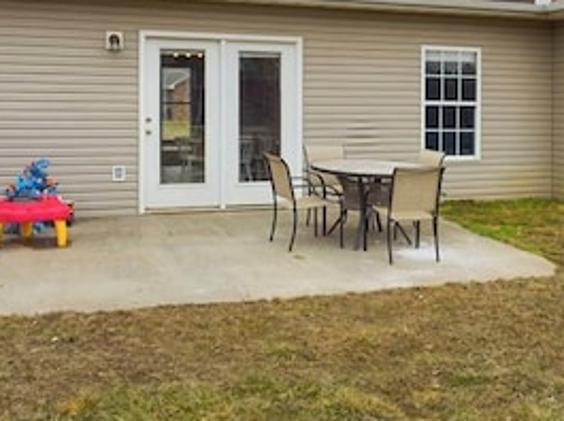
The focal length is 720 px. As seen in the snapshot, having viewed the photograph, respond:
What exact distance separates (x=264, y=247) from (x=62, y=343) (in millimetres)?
2820

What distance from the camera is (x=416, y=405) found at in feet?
12.0

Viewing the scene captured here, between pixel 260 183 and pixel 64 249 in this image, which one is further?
pixel 260 183

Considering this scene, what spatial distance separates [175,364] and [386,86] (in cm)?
605

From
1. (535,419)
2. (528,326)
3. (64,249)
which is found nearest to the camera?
(535,419)

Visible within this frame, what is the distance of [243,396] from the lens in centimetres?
375

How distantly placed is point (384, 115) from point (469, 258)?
10.7 ft

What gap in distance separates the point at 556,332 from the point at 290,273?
227 cm

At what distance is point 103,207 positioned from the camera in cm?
870

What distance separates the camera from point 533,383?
387cm

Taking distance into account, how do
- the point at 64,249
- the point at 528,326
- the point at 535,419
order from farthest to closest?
the point at 64,249
the point at 528,326
the point at 535,419

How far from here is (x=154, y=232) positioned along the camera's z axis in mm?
7797

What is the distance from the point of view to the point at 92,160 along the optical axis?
28.1ft

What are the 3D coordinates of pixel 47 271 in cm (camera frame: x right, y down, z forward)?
(-192, 46, 625)

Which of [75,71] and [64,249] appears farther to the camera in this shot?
[75,71]

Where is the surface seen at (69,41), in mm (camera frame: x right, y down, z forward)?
(-2444, -1967, 8288)

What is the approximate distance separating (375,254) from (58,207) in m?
3.04

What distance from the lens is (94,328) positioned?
15.8 ft

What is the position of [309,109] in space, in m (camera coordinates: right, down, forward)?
(0.36, -1.31, 9.13)

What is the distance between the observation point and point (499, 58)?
9.72 metres

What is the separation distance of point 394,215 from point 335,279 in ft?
2.84

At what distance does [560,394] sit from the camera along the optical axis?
147 inches

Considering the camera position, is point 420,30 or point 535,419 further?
point 420,30
